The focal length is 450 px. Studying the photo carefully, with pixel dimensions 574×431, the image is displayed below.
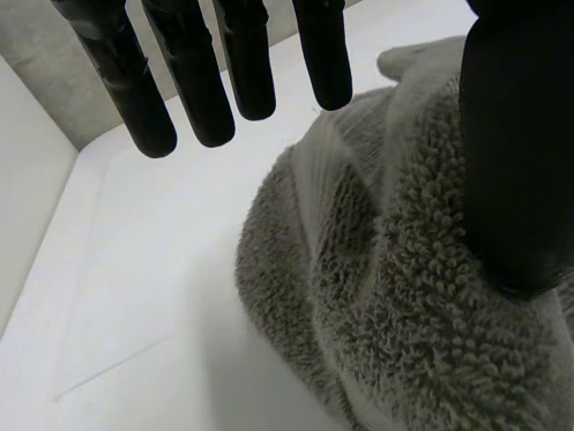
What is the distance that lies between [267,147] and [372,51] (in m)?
0.19

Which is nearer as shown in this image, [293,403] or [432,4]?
[293,403]

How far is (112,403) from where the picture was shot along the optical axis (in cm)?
25.7

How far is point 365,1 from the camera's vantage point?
701 mm

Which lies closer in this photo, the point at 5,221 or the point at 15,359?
the point at 15,359

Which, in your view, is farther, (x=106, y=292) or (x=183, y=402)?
(x=106, y=292)

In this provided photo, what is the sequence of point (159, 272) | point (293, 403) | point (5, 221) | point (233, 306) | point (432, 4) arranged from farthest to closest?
point (432, 4) → point (5, 221) → point (159, 272) → point (233, 306) → point (293, 403)

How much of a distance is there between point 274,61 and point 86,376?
1.592ft

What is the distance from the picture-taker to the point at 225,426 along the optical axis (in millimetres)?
213

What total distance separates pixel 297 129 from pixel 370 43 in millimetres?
200

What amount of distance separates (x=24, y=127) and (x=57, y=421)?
0.45 meters

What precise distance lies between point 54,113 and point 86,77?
7.3 cm

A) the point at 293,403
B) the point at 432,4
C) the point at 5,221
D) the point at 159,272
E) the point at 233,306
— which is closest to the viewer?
the point at 293,403

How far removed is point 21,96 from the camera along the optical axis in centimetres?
63.1

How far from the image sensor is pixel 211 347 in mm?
254

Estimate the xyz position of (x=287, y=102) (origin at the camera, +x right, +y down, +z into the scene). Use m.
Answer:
(0.001, -0.118, 0.474)

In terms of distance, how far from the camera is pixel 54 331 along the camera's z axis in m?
0.34

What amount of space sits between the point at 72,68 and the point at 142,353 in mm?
549

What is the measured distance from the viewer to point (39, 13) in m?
0.64

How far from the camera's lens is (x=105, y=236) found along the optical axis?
420 millimetres

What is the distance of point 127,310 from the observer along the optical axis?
31.6 centimetres

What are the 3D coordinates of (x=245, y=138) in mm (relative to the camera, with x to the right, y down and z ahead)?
(-40, -75, 444)

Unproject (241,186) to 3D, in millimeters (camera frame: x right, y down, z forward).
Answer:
(-36, -23, 368)
